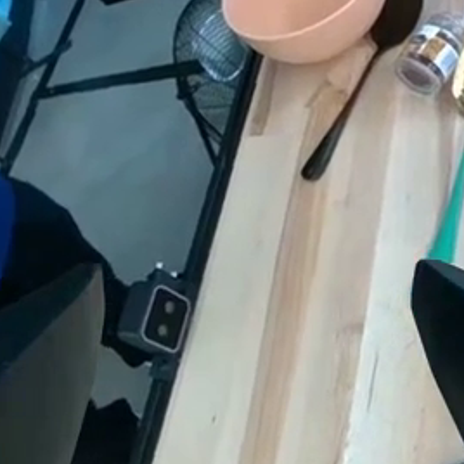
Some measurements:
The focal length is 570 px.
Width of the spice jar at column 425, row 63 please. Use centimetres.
around 3.9 centimetres
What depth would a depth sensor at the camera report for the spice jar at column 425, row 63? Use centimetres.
around 41.5 centimetres
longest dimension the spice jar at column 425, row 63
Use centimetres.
around 6.1 centimetres
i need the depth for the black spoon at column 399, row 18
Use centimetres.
around 48.1 centimetres
